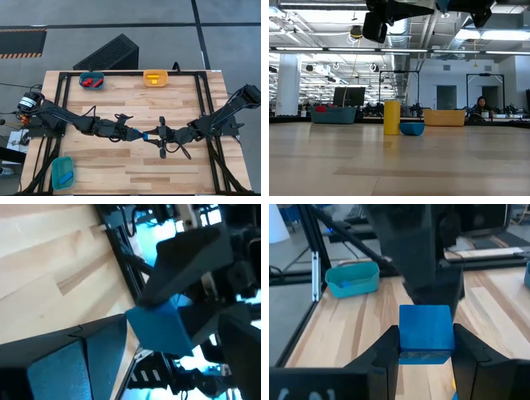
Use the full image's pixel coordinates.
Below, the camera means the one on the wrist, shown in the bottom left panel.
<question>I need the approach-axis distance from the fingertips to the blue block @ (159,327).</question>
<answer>About 0.6cm</answer>
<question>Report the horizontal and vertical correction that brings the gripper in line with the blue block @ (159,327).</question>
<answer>Left 0.7cm and down 0.6cm</answer>
